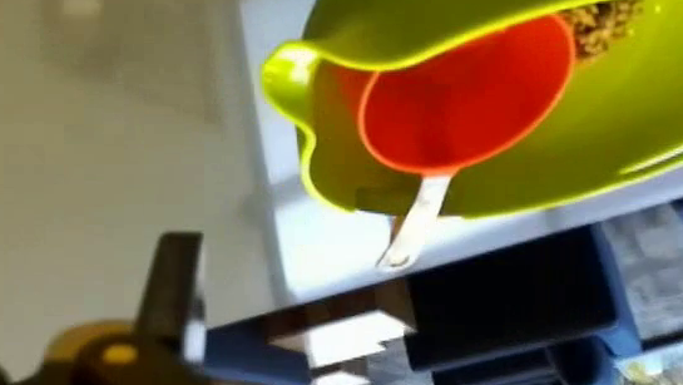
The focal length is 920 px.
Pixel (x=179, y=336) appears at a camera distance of 0.125 metres.
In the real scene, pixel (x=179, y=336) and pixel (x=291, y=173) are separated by 0.453 metres, point to point.
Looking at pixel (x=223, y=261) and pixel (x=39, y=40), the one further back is pixel (x=223, y=261).
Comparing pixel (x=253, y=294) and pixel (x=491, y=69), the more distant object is pixel (x=253, y=294).
